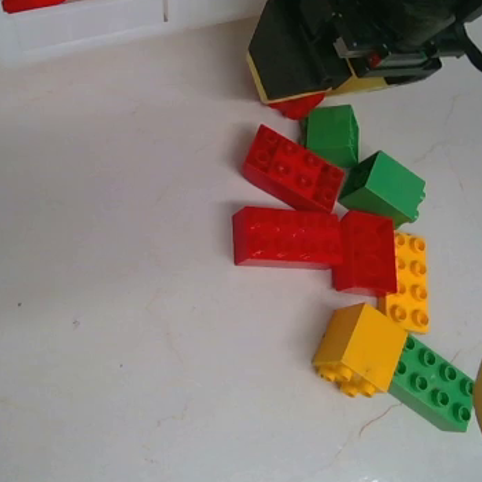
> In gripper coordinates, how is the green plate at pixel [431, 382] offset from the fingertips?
13.6 cm to the right, 17.2 cm down and 16.3 cm forward to get there.
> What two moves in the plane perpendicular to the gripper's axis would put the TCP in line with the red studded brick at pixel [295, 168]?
In gripper coordinates, pointing the fingers straight at the red studded brick at pixel [295, 168] calls for a shift of 5.9 cm to the right and 6.9 cm down.
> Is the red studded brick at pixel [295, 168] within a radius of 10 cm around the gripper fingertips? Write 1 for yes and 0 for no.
0
